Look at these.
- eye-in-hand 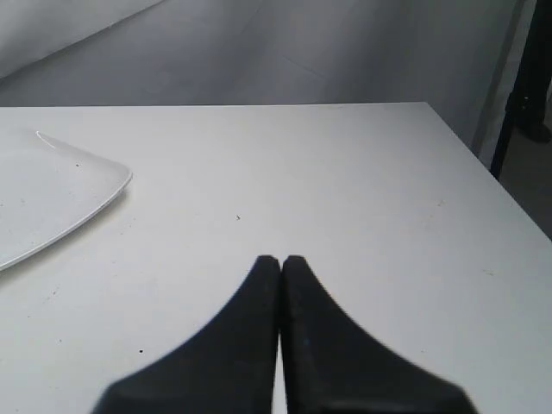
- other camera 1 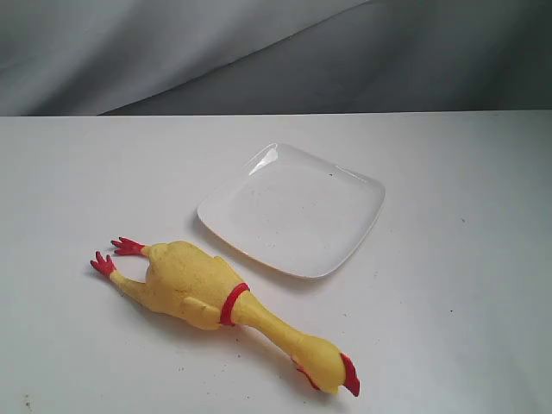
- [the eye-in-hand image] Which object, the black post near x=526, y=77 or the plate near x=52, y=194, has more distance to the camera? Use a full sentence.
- Of the pair the black post near x=526, y=77 and the plate near x=52, y=194, the one farther out is the black post.
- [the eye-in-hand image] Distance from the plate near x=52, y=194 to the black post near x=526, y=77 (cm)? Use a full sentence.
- The distance from the black post near x=526, y=77 to the plate near x=52, y=194 is 84 cm.
